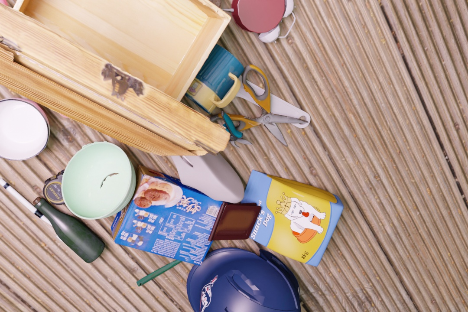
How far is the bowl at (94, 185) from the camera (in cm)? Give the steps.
Edge pixels: (98, 141), (98, 219)
Actual span ≈ 15.2 cm
Span in pixels = 219 - 141 = 78 px
Focal length ≈ 400 px
Distance = focal length * actual span / span in pixels = 400 * 15.2 / 78 = 77.9 cm
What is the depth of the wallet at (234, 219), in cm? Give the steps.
Edge pixels: (208, 240), (260, 207)
Actual span ≈ 13.2 cm
Span in pixels = sqrt((260 - 208)^2 + (240 - 207)^2) = 62 px
Distance = focal length * actual span / span in pixels = 400 * 13.2 / 62 = 85.2 cm
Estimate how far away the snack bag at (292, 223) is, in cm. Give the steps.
Edge pixels: (241, 200), (332, 233)
Actual span ≈ 21.7 cm
Span in pixels = sqrt((332 - 241)^2 + (233 - 200)^2) = 97 px
Distance = focal length * actual span / span in pixels = 400 * 21.7 / 97 = 89.5 cm
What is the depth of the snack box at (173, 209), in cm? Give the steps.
Edge pixels: (117, 212), (211, 245)
Actual span ≈ 20.8 cm
Span in pixels = sqrt((211 - 117)^2 + (245 - 212)^2) = 100 px
Distance = focal length * actual span / span in pixels = 400 * 20.8 / 100 = 83.2 cm
